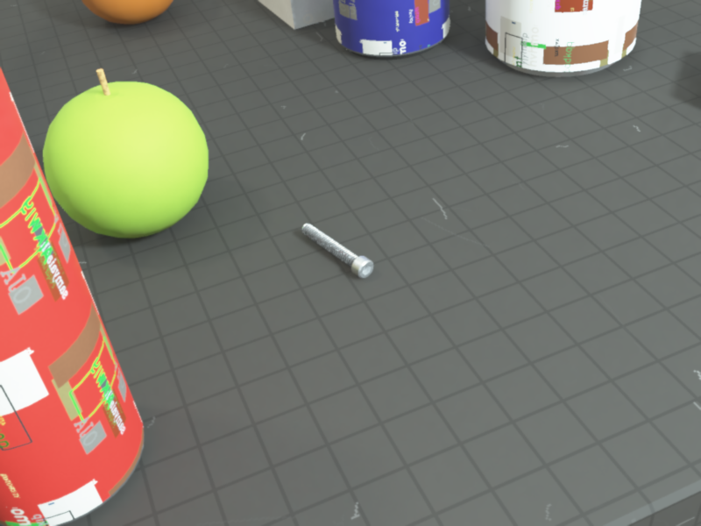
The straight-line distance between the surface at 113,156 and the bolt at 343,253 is 0.094 meters.
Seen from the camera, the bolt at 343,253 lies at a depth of 0.316 meters.
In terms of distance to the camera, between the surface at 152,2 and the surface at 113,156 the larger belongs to the surface at 152,2.
